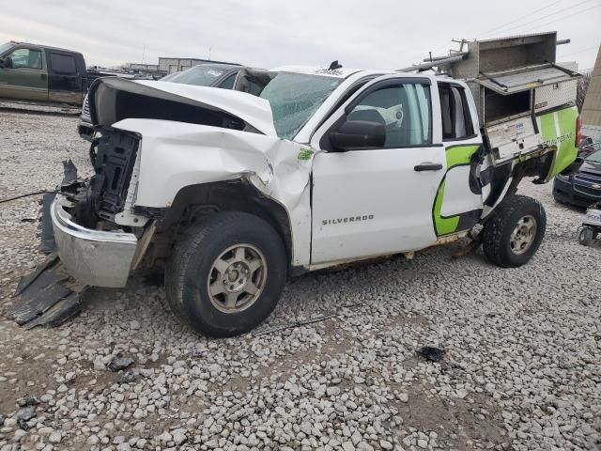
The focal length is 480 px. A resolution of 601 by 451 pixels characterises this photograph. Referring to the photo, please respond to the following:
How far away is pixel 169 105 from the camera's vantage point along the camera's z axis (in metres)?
3.57

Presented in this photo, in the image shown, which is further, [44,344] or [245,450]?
[44,344]

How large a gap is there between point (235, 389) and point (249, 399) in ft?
0.44

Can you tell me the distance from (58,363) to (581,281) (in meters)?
5.13

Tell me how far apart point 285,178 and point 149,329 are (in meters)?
1.44

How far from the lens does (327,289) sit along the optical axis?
4383mm

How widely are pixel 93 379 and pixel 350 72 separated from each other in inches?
115

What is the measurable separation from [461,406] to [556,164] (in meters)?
3.60

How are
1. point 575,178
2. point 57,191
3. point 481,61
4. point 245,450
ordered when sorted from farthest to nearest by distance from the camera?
point 575,178 > point 481,61 > point 57,191 > point 245,450

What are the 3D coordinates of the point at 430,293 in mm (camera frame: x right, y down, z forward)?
(1232, 645, 4562)

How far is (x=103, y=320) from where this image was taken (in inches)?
136

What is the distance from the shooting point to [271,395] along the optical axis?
2895mm

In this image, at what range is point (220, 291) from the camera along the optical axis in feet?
10.7

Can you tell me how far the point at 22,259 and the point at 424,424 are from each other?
3627 millimetres

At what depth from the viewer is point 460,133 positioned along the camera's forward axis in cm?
452

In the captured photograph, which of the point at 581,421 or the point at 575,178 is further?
the point at 575,178

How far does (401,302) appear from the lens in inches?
170

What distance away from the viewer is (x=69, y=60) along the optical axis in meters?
14.5

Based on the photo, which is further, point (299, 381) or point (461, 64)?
point (461, 64)

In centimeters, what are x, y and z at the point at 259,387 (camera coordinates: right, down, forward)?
(-25, 99, 295)

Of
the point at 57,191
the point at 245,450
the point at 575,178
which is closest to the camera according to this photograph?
the point at 245,450

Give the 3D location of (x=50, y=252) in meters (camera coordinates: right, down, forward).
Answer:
(-2.10, 0.23, 4.05)

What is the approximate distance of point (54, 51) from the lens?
14336 millimetres
